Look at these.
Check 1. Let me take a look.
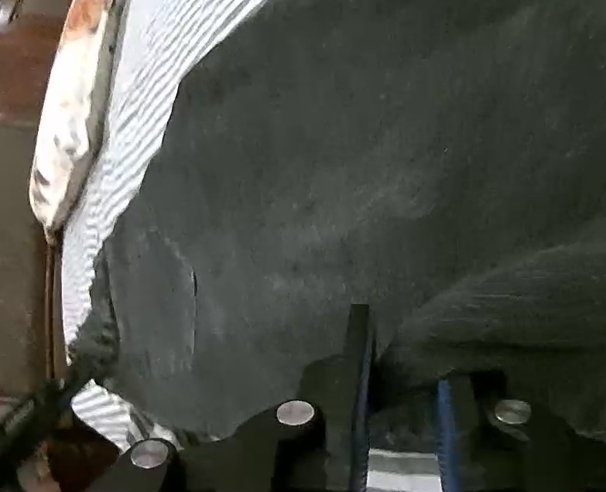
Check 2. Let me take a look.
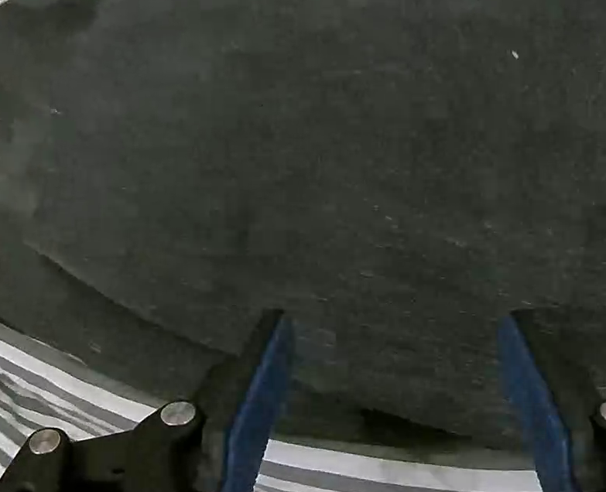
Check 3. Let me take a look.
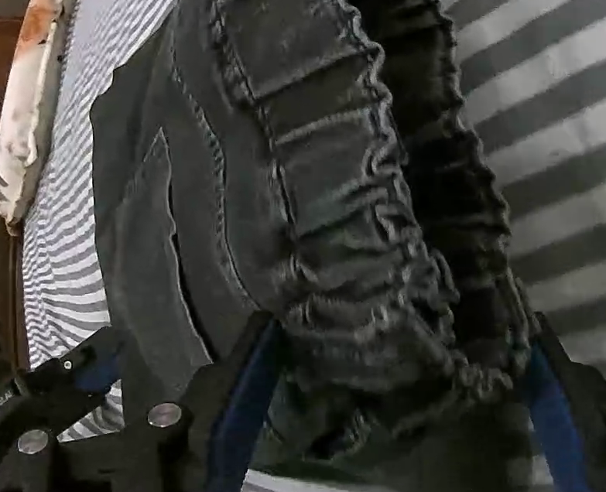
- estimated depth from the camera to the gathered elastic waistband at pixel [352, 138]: 93 mm
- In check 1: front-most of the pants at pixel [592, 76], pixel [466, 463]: pixel [466, 463]
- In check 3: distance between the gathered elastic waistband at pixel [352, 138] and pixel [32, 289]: 965 mm
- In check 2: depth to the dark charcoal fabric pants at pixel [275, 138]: 176 mm
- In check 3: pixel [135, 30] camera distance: 364 mm
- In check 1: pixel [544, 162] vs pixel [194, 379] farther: pixel [194, 379]
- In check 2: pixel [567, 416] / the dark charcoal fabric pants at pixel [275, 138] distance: 139 mm
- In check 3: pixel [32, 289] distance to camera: 862 mm
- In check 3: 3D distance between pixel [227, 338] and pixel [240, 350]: 48 mm
